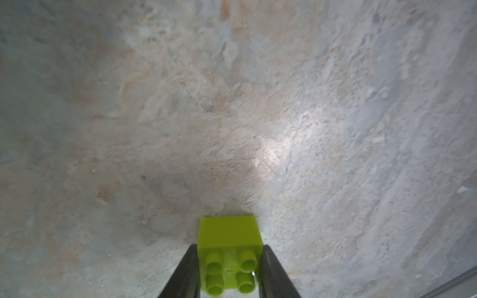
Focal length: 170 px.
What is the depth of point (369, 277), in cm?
13.4
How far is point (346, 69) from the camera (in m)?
0.071
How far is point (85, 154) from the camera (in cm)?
7.3
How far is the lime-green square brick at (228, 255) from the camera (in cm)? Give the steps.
True span ≈ 3.0 cm
Edge pixels: (198, 257), (261, 254)
Apparent span = sqrt((261 - 198)^2 + (257 - 254)^2) = 63 px
Depth = focal length * true span / apparent span = 170 * 3.0 / 63 = 8.1 cm
